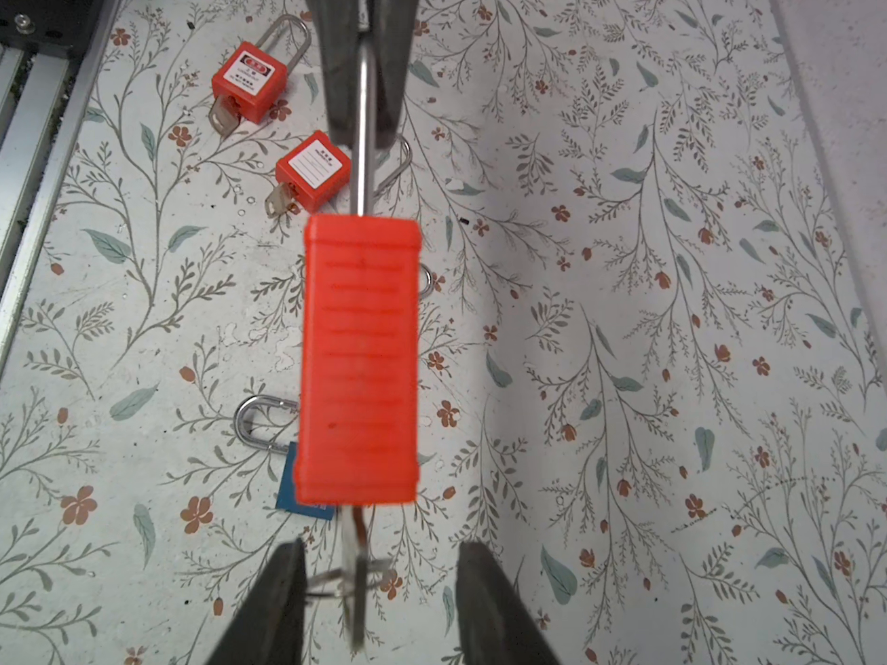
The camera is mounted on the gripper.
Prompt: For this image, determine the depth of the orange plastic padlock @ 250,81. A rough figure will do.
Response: 34 centimeters, roughly.

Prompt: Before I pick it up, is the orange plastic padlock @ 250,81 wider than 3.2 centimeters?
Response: Yes.

